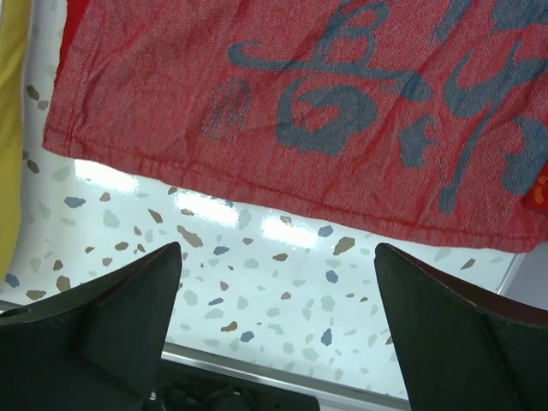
Can you tell how far the spot at pixel (134, 218) is from the camera in centimetres?
Answer: 33.3 cm
How far does the camera sit from the spot at pixel (321, 392) in centimetres?
Answer: 39.3 cm
Checking: how far is the spot at pixel (135, 288) from my camera right now in centimetres?
Answer: 10.3 cm
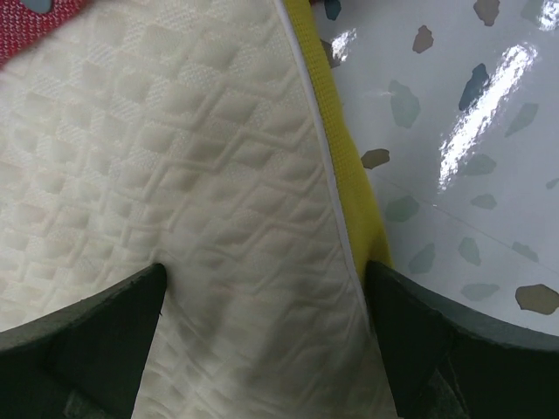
Can you tell how far the spot at pixel (37, 188) is from the camera in centimetres?
Answer: 14.7 cm
How far does the camera sit from the spot at pixel (322, 366) in centimetres?
Answer: 13.7 cm
Checking: how far is the spot at pixel (265, 94) from my camera right now in centimetres?
Answer: 11.8 cm
